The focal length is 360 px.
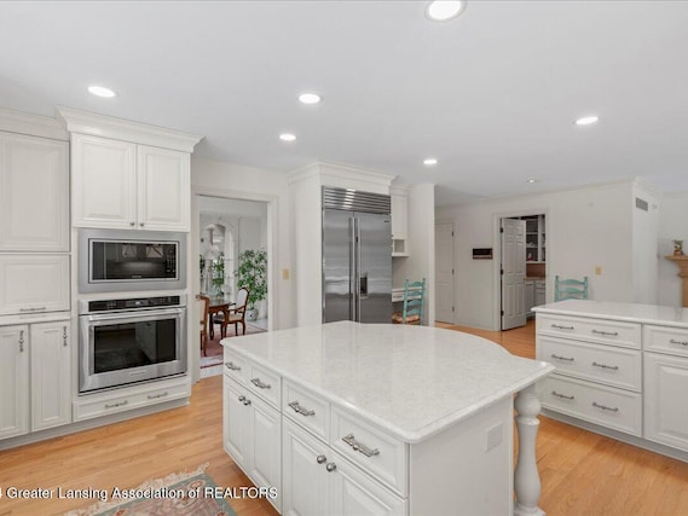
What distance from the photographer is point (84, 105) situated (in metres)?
2.59

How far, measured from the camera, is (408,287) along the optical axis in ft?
15.8

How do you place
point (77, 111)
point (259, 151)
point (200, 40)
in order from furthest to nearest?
1. point (259, 151)
2. point (77, 111)
3. point (200, 40)

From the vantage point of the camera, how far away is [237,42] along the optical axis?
1.81 m

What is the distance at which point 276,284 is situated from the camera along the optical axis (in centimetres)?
444

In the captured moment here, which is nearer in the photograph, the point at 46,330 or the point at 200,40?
the point at 200,40

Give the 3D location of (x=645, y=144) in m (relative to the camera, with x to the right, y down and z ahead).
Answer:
(2.84, -1.07, 3.35)

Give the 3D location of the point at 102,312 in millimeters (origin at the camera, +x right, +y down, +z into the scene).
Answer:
(-1851, 417, 2850)

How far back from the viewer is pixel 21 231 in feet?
8.77

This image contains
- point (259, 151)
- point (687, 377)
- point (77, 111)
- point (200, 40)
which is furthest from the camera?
point (259, 151)

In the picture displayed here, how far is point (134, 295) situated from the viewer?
2.99m

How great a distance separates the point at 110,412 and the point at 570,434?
11.6ft

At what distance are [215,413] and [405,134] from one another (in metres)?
2.89

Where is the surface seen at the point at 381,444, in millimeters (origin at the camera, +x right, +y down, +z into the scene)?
(118, 582, 1136)

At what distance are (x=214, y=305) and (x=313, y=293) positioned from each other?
6.86ft

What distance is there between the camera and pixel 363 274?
430 cm

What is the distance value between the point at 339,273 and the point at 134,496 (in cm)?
261

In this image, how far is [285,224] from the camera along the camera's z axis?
4.48m

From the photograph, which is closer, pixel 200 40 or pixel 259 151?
pixel 200 40

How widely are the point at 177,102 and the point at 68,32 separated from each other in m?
0.77

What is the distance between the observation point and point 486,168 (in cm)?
430

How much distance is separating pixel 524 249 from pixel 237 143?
586 cm

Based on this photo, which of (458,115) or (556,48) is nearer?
(556,48)
